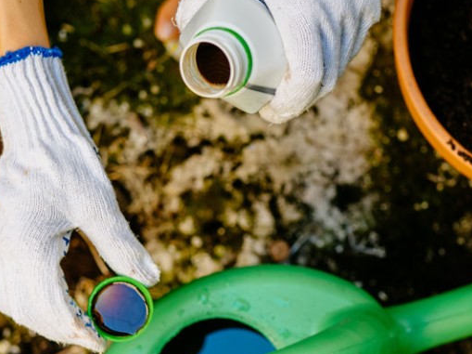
Work out whether the white plastic bottle near (233, 49) or the white knit glove near (47, 200) is the more distant one.

the white knit glove

What's the z-distance of the point at (460, 9) from the camera? Roughly is fine.

711 mm

I need to know: is the point at (317, 196) over 500 mm from the camera?

yes

